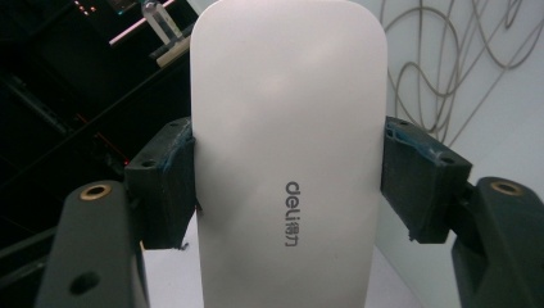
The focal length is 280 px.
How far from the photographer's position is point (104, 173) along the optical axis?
169.9 cm

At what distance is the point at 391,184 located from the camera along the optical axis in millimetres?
95

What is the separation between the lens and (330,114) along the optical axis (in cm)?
9.6

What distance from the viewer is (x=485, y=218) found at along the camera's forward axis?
6.2cm

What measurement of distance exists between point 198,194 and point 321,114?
5.1 cm

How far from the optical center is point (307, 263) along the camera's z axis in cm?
10.2

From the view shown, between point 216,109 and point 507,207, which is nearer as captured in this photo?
point 507,207

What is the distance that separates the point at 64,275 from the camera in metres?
0.050

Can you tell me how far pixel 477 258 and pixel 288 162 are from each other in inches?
2.27

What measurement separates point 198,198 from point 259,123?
0.034 m

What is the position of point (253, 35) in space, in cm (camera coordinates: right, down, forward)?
(-0.6, -3.9, 9.2)

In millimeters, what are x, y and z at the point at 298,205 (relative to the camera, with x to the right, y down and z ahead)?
(9, 18, 99)

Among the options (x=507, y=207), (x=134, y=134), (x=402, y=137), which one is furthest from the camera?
(x=134, y=134)

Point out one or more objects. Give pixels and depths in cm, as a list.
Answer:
- white eraser (289, 154): 9.6 cm

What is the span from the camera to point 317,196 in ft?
0.325

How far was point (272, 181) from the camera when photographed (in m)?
0.097

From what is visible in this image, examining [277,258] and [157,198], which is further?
[277,258]

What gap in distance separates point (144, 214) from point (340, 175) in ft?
0.210
